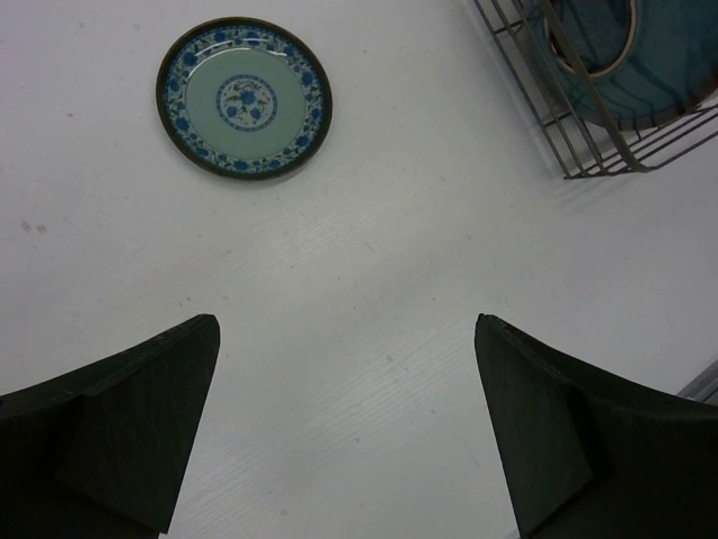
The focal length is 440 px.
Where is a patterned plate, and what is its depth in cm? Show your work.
Pixel: (245, 92)
Edges: (157, 98), (331, 98)
Apparent size = 331 - 157 = 174 px
Actual size ≈ 15.0 cm
Depth = focal length × actual size / apparent size = 440 × 15.0 / 174 = 37.9 cm
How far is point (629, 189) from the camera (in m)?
0.490
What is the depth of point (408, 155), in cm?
43.1
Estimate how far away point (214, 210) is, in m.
0.384
